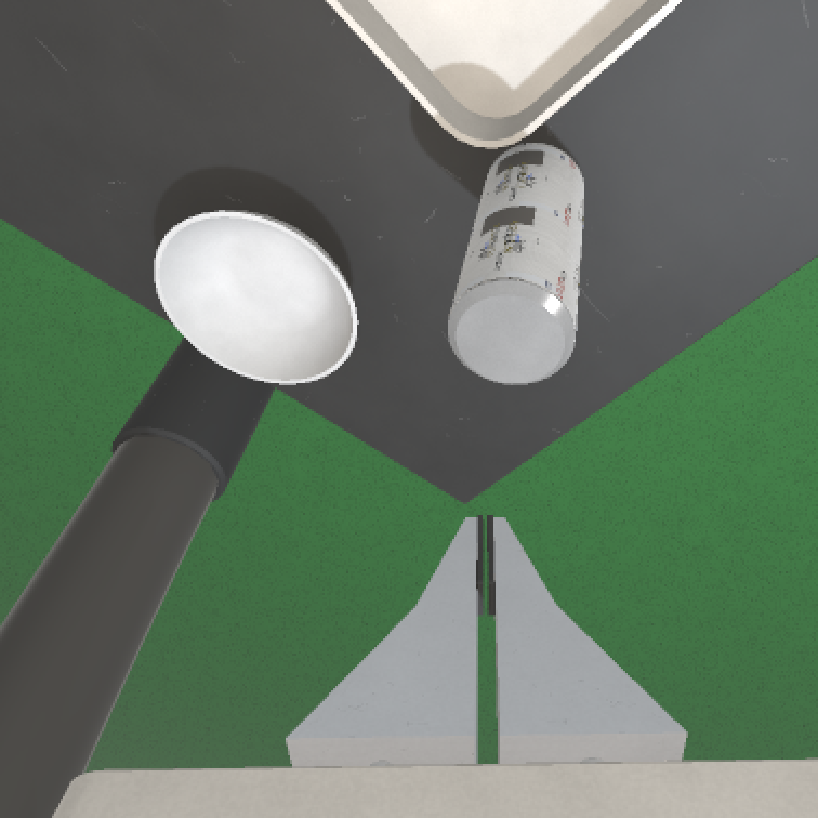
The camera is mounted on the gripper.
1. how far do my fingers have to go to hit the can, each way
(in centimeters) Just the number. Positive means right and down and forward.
(1.6, -3.2, 12.7)
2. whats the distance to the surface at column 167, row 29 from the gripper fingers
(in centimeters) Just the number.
31.8
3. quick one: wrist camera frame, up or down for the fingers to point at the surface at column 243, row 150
up
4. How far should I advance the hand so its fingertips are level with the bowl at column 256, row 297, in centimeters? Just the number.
29.0
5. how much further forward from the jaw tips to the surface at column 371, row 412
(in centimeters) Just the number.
31.1
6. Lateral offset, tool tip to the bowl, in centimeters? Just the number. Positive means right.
-14.3
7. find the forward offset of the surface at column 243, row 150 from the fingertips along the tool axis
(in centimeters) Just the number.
26.8
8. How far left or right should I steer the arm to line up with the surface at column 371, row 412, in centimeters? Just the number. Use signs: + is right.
-8.2
